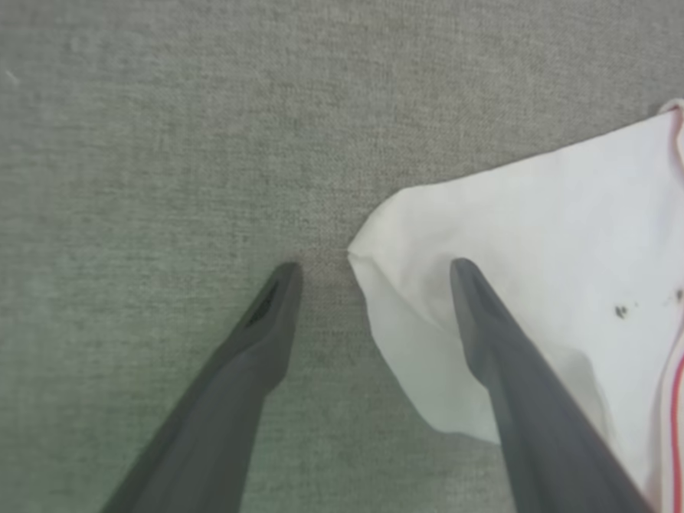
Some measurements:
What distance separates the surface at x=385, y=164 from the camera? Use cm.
11.1 cm
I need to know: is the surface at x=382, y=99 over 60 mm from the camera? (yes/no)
Yes
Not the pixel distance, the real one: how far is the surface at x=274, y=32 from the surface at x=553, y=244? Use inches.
4.2 in
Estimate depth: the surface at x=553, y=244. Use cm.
11.4 cm
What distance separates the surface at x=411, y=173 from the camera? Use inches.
4.4 in
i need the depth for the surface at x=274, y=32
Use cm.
10.9 cm
